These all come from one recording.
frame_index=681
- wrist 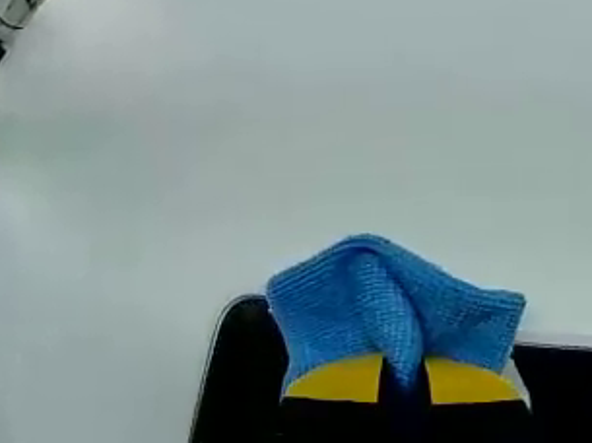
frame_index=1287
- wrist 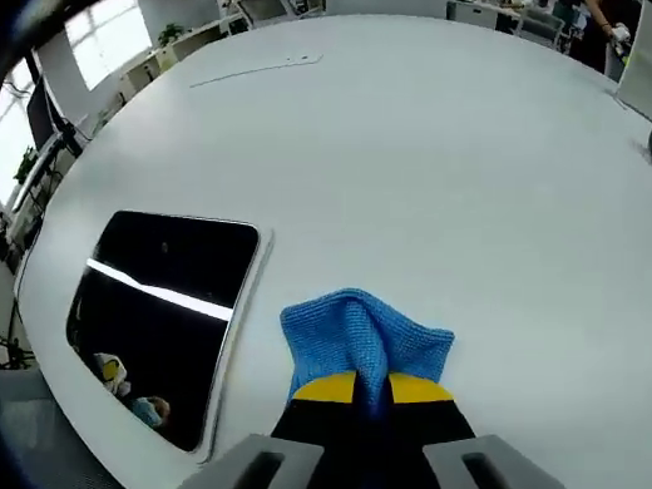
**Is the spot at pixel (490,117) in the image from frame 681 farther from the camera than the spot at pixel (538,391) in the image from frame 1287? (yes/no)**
Yes.

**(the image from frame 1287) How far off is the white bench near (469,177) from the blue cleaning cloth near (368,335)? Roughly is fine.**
Approx. 148mm.

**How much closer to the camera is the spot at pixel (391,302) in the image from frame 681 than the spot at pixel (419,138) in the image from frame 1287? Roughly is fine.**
106mm.

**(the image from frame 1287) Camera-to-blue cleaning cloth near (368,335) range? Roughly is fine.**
Approx. 103mm.

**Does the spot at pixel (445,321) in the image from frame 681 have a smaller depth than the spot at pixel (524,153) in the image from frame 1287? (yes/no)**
Yes.

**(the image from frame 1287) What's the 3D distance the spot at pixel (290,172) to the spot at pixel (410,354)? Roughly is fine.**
Approx. 161mm.

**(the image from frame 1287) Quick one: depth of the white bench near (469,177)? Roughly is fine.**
Approx. 176mm.

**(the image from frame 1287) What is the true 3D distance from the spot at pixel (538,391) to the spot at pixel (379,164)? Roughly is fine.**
Approx. 190mm.

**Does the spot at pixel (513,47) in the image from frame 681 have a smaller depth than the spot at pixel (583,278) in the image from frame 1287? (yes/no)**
No.

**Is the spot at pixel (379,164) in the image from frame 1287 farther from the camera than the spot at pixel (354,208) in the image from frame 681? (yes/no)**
Yes.

